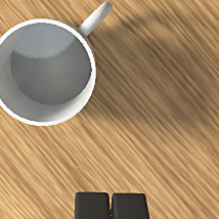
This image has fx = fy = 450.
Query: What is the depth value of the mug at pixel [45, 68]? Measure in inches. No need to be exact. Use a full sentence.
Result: The camera is separated from the mug at pixel [45, 68] by 17in.
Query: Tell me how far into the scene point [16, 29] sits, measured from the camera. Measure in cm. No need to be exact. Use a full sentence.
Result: From the lens, point [16, 29] is about 35cm away.
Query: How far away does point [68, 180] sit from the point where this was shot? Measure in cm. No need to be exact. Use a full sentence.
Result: The camera is separated from point [68, 180] by 46cm.
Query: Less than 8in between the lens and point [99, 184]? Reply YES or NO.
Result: NO
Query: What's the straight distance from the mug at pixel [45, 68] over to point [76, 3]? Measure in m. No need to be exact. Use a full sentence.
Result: The 3D distance between the mug at pixel [45, 68] and point [76, 3] comes to 0.07m.
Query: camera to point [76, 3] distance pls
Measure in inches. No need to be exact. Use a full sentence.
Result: In this image, the depth of point [76, 3] is roughly 17in.
